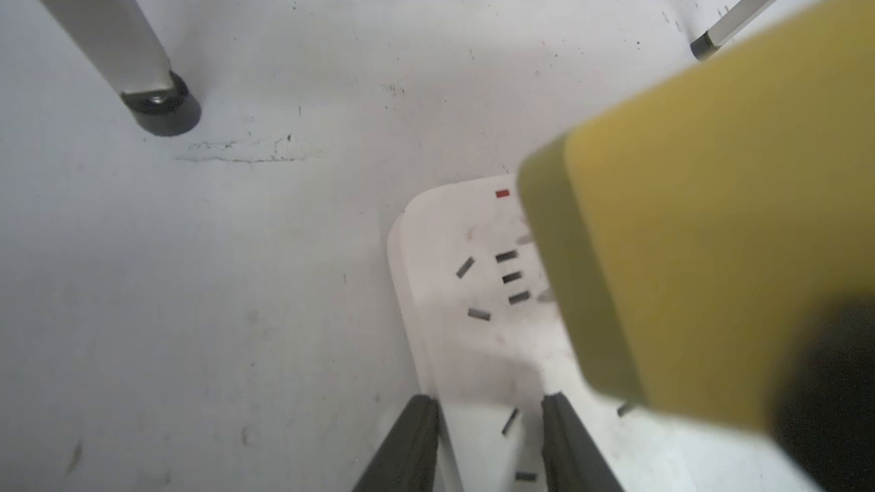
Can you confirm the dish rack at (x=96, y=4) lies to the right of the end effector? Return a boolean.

False

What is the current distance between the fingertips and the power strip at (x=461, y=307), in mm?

21

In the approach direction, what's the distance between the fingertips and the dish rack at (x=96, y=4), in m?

0.013

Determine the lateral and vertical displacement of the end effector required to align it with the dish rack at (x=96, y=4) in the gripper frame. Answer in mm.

left 71, up 90

